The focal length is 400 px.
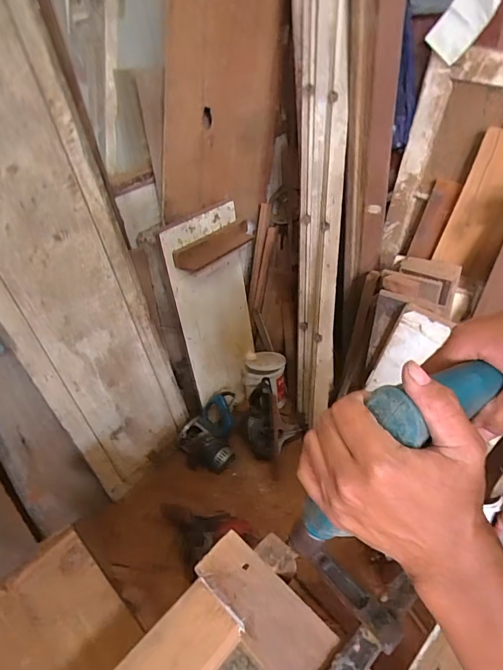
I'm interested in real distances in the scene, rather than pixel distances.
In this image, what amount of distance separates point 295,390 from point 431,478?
5.054 ft

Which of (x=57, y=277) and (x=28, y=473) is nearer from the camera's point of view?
(x=57, y=277)

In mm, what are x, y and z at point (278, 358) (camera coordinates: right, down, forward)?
(120, 106, 1762)

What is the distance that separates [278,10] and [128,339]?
132.8 cm

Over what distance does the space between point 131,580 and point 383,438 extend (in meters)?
1.261

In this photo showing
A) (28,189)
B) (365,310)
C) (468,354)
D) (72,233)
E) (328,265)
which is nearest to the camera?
(468,354)

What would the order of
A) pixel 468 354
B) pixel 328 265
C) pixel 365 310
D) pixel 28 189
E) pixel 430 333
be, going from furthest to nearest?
pixel 365 310 > pixel 328 265 > pixel 430 333 > pixel 28 189 > pixel 468 354

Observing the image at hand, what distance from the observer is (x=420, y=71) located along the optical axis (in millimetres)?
1320

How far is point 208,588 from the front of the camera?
490mm

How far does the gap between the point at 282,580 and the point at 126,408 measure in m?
1.030

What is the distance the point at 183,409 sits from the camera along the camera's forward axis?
5.386ft

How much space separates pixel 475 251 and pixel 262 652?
139.5 cm

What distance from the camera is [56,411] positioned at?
47.77 inches

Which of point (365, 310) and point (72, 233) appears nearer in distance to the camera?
point (72, 233)

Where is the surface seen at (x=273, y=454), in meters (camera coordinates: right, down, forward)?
(0.088, 0.477, 1.583)

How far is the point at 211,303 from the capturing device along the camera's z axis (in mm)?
1500

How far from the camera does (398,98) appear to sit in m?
1.319

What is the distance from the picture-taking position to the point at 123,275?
1.219 meters

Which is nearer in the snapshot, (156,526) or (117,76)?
(117,76)

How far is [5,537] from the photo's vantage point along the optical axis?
44.31 inches

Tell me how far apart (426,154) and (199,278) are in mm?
926

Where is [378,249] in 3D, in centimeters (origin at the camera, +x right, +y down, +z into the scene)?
(54.5, -36.6, 169.9)

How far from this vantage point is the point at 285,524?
138.9cm
